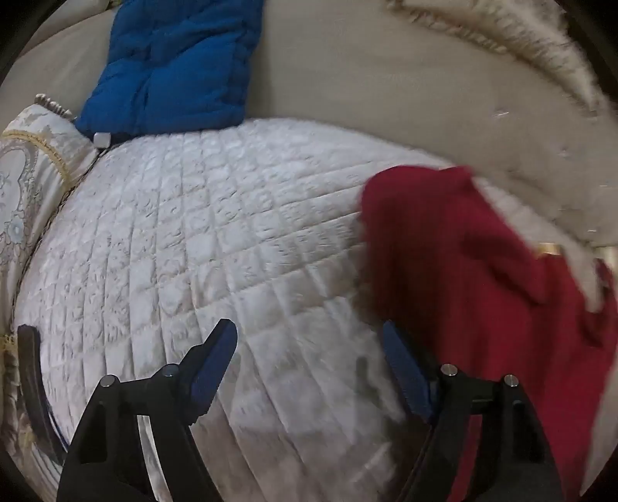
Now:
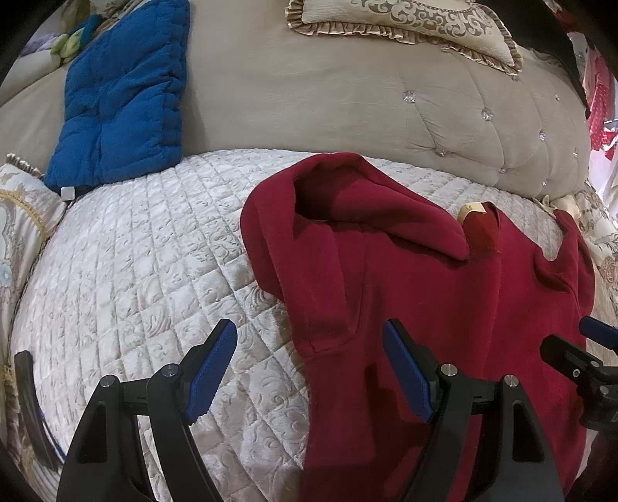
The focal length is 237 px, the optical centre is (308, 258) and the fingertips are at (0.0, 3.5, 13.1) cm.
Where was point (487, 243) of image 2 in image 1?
[558, 289]
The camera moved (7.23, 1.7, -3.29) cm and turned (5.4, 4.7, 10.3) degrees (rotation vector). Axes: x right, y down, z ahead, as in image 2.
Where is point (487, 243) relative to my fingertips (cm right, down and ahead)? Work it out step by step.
Same point in image 1: (558, 289)
Lens distortion: too large to triangulate
Estimated depth ≈ 19.7 cm
Right of the camera ≈ 18.7 cm
Down from the camera ≈ -1.7 cm
Offset = (right, down, depth) - fingertips = (18.7, -1.7, 19.7) - (0.0, 3.5, 13.1) = (18.7, -5.2, 6.6) cm
Between the fingers? no
